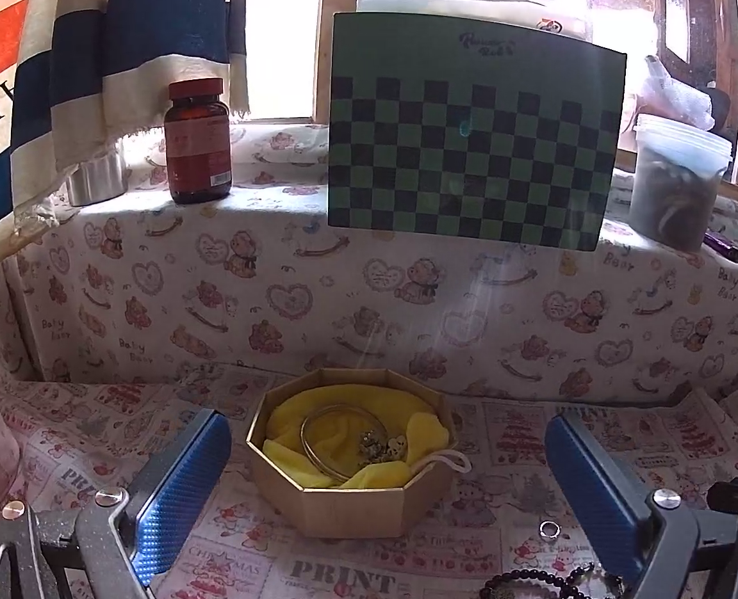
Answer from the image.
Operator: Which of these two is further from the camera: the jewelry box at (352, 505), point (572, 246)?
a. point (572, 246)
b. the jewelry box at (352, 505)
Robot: a.
